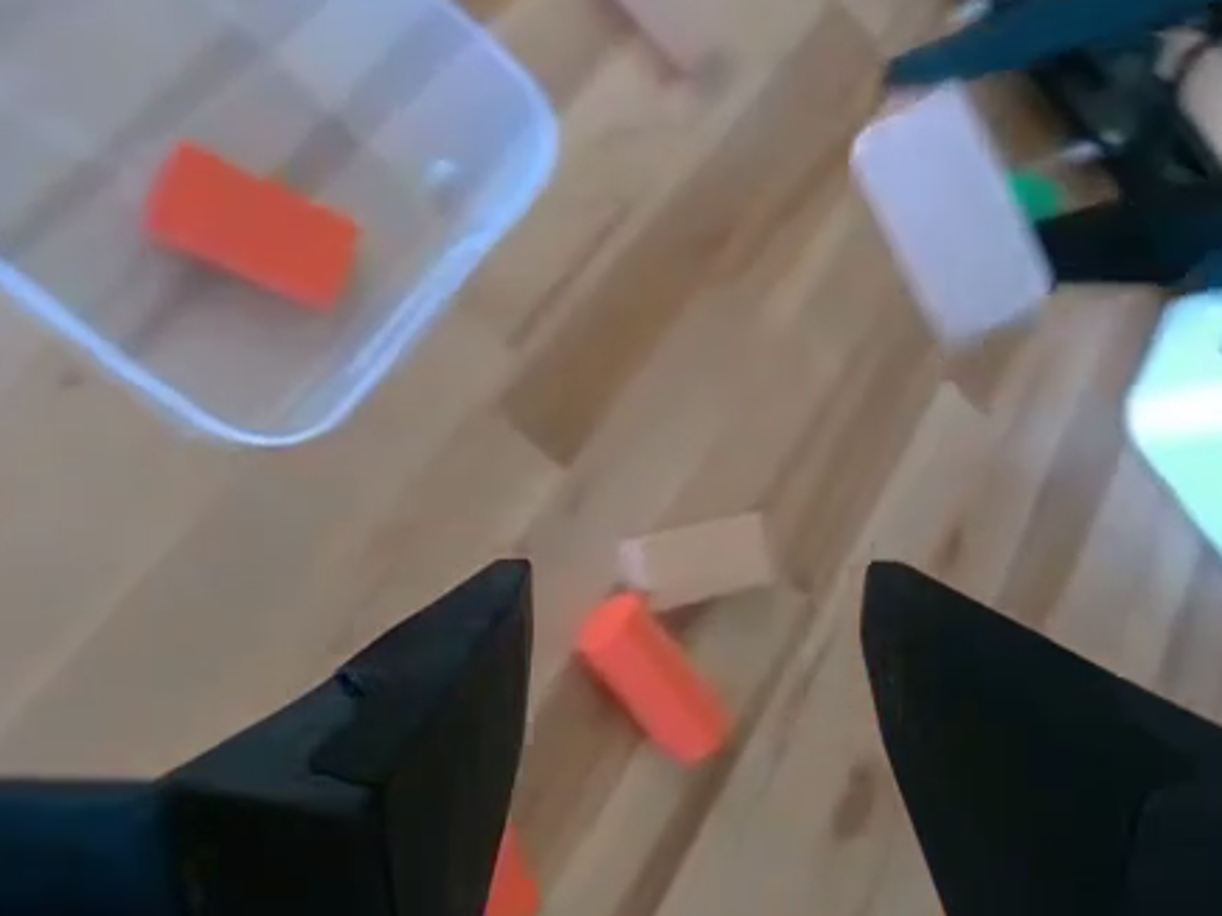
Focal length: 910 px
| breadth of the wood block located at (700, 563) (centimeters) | 3.0 |
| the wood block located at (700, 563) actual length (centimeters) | 6.2 |
